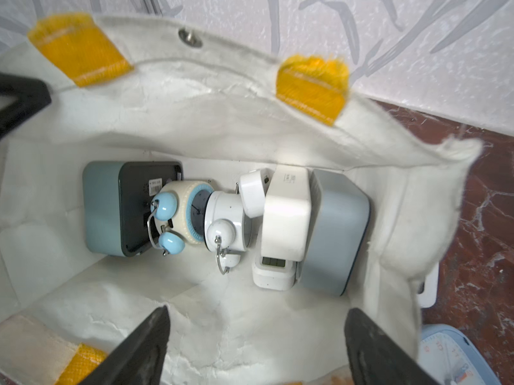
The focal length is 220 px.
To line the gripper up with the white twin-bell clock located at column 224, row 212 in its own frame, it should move 41 millimeters left and 55 millimeters down.
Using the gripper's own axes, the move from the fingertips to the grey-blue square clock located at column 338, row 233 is 72 millimeters right, 28 millimeters down and 95 millimeters forward.
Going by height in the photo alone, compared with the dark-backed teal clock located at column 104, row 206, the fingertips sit lower.
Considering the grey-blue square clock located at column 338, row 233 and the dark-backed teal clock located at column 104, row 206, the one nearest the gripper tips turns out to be the grey-blue square clock.
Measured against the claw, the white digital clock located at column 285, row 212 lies right.
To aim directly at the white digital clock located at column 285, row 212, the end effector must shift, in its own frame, down.
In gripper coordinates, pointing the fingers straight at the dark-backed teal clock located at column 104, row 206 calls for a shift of 155 millimeters left and 22 millimeters down.
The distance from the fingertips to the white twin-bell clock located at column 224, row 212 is 186 millimeters.
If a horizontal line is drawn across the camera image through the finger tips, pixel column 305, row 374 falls below it.
